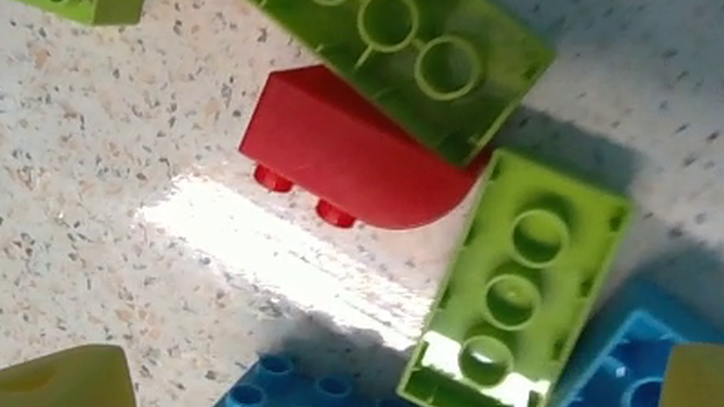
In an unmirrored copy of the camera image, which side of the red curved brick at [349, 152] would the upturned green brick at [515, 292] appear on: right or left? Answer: Right
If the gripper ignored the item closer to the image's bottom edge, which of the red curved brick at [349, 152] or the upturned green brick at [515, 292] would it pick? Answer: The red curved brick
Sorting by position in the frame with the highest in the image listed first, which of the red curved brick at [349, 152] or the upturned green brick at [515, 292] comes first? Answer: The red curved brick
